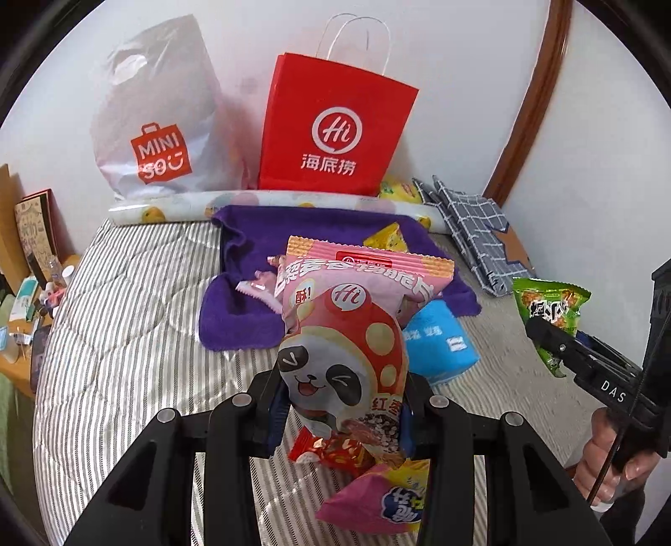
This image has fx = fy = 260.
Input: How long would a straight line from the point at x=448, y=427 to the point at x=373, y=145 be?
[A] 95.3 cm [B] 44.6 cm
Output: B
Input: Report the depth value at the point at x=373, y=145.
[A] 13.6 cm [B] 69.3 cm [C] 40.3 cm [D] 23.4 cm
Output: C
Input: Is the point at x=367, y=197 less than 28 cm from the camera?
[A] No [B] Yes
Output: A
